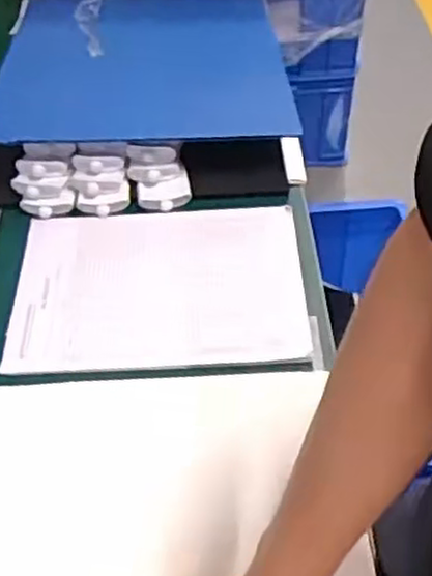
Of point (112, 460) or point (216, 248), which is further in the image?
point (216, 248)

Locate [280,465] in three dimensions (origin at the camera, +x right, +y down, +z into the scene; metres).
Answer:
(0.056, 0.155, 0.684)

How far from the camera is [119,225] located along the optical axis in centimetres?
82.4

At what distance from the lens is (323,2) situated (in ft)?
5.35

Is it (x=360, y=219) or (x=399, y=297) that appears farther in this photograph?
(x=360, y=219)

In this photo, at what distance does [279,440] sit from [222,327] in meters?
0.12

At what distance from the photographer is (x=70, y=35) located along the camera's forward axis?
3.278ft

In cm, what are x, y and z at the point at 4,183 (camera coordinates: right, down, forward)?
(-24.4, -12.0, 86.6)

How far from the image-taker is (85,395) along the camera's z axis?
0.70m

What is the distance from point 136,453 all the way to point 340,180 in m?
1.56

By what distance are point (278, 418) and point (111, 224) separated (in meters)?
0.28

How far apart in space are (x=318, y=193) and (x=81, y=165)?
136.4 centimetres

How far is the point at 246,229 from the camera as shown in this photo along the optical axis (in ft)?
2.66

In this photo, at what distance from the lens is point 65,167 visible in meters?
0.84

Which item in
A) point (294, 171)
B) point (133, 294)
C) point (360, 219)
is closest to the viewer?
point (133, 294)

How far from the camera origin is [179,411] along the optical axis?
0.69 meters

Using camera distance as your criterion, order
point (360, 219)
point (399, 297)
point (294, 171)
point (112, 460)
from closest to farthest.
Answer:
point (399, 297) < point (112, 460) < point (294, 171) < point (360, 219)

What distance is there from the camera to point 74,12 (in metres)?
1.05

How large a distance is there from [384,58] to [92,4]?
125.0cm

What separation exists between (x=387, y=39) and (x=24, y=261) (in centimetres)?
161.7

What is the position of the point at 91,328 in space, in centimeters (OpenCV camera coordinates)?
(-12.0, 3.9, 73.5)

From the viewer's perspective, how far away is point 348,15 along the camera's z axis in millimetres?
1655

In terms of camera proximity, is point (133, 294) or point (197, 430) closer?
point (197, 430)
